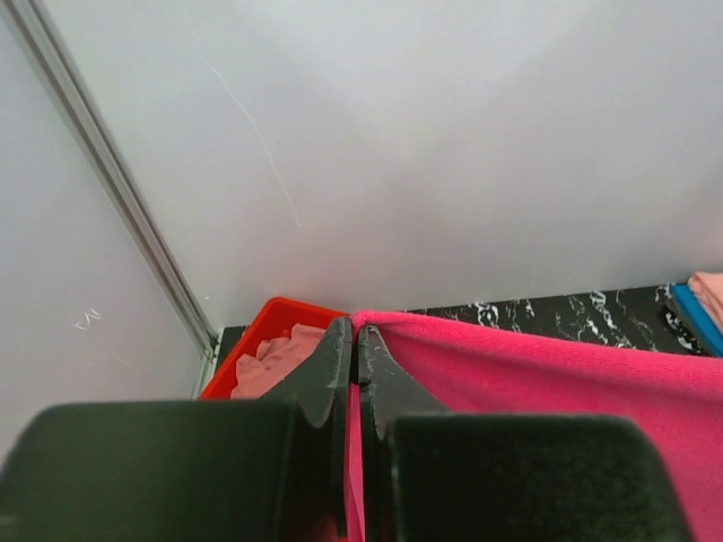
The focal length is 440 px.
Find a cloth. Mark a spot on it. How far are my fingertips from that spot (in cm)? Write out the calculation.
Where the fingertips would meet: pixel (357, 332), depth ≈ 14.9 cm
Cloth: pixel (279, 355), depth ≈ 76.7 cm
Ahead = object depth − fingertip depth = 76.7 − 14.9 = 61.8 cm
Right of the fingertips ≈ -14.4 cm
Down from the fingertips ≈ 12.0 cm
Total distance = √(ahead² + right² + down²) = √(61.8² + (-14.4)² + 12.0²) = 64.6 cm
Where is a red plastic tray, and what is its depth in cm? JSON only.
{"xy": [279, 313], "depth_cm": 79.7}
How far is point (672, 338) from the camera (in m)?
0.750
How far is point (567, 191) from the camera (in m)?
0.677
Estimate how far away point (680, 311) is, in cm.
77.0
